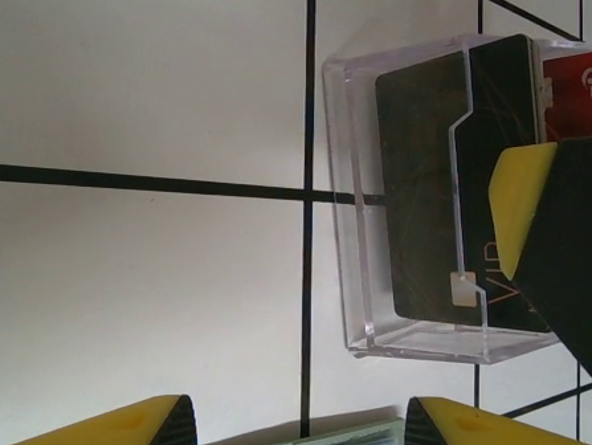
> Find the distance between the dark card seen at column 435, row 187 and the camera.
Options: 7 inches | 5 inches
7 inches
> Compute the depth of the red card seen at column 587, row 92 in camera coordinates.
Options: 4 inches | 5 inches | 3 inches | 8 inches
8 inches
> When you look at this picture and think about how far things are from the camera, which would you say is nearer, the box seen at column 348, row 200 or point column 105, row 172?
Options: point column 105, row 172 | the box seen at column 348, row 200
point column 105, row 172
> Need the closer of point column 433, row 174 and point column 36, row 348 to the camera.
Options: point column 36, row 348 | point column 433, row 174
point column 36, row 348
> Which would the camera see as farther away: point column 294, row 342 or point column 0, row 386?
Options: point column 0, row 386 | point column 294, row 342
point column 294, row 342
